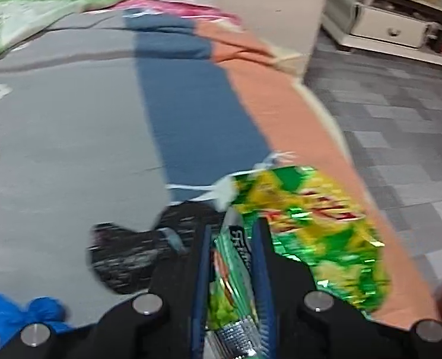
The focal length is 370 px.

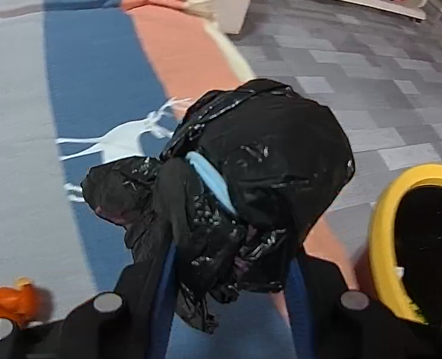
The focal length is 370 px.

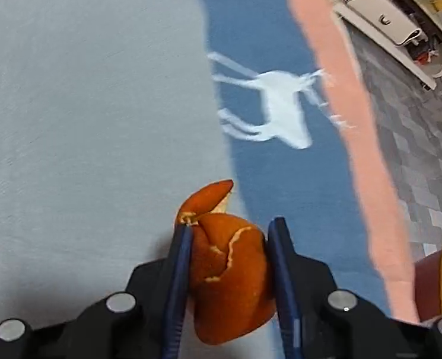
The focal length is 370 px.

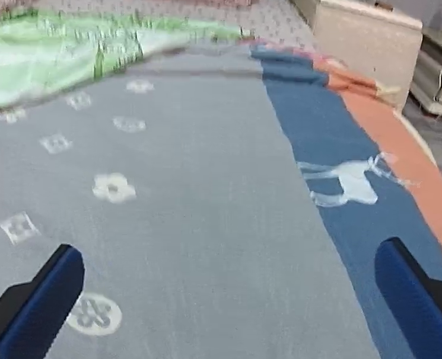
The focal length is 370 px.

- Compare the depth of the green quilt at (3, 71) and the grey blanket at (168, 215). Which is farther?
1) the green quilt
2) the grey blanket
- 1) the green quilt
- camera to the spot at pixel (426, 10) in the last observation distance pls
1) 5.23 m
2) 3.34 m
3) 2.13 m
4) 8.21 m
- 3) 2.13 m
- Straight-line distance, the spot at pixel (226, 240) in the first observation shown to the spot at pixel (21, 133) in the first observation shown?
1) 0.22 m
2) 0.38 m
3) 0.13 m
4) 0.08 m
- 2) 0.38 m
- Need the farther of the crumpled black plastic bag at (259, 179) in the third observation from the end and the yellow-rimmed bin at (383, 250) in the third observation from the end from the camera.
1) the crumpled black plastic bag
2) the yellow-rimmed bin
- 2) the yellow-rimmed bin
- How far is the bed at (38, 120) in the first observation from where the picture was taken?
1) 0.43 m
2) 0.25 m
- 1) 0.43 m
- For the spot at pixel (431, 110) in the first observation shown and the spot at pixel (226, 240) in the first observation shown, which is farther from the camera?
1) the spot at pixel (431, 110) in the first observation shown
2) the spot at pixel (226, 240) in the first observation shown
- 1) the spot at pixel (431, 110) in the first observation shown
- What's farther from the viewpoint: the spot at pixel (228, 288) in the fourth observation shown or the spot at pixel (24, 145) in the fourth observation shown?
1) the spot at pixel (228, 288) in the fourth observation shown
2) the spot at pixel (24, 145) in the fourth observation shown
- 2) the spot at pixel (24, 145) in the fourth observation shown
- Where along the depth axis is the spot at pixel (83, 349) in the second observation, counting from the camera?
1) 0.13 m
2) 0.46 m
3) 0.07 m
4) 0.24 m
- 3) 0.07 m
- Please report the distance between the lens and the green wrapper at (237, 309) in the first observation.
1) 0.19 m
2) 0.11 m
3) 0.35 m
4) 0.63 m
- 2) 0.11 m
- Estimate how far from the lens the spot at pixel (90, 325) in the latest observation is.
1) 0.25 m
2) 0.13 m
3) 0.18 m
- 1) 0.25 m
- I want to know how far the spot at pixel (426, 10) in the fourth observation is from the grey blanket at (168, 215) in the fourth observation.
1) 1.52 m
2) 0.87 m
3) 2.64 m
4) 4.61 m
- 3) 2.64 m
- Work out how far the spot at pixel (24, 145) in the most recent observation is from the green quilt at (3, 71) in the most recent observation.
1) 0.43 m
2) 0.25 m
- 2) 0.25 m
